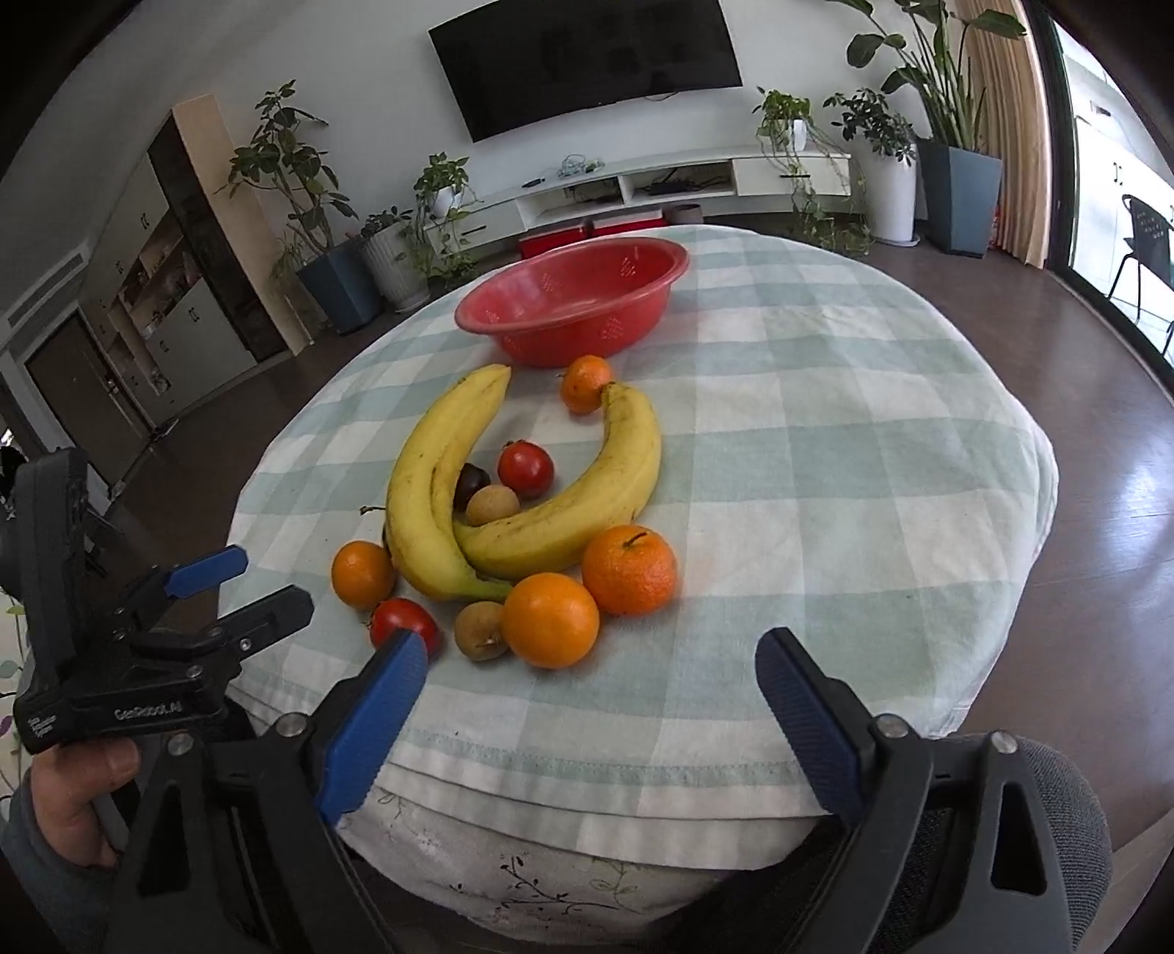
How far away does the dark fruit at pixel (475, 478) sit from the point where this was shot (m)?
The camera is 0.251 meters from the dark fruit at pixel (475, 478).

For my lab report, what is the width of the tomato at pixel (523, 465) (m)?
Around 0.033 meters across.

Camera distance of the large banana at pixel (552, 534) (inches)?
The camera is 7.8 inches from the large banana at pixel (552, 534).

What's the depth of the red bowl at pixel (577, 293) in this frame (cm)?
About 40.3 centimeters.

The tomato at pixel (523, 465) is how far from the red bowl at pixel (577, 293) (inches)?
That's roughly 10.0 inches.

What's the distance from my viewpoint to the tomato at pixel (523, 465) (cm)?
23.4 centimeters.

